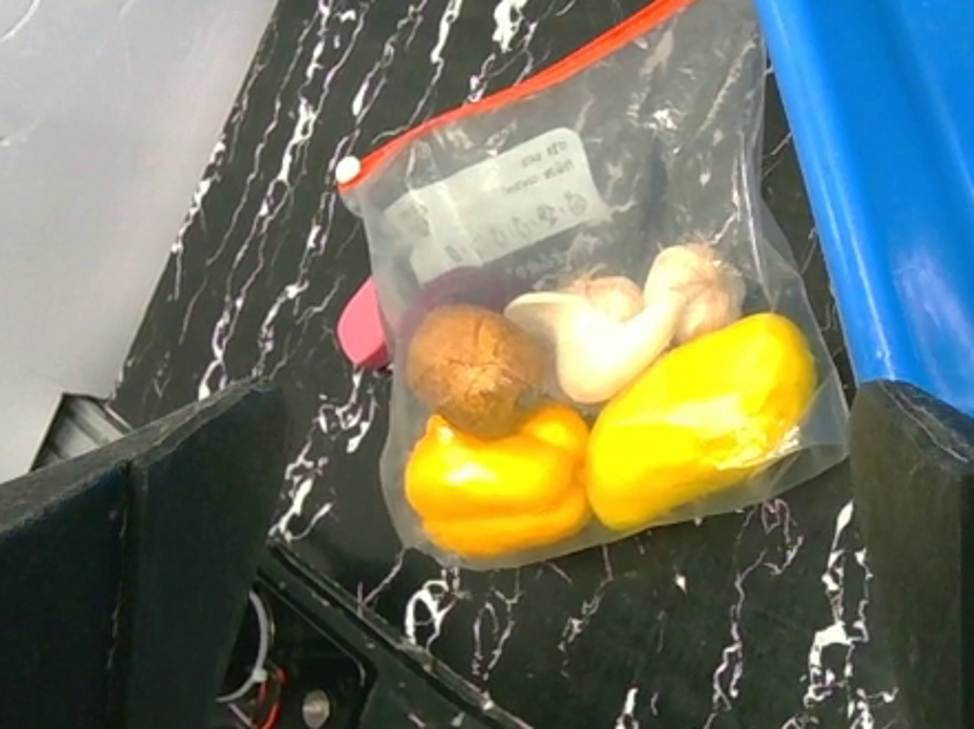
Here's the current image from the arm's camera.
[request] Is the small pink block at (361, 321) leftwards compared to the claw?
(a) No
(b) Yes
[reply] b
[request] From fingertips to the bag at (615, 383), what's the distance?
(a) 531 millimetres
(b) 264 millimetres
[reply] b
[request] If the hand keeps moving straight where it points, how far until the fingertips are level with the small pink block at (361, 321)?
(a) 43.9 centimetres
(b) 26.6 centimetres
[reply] b
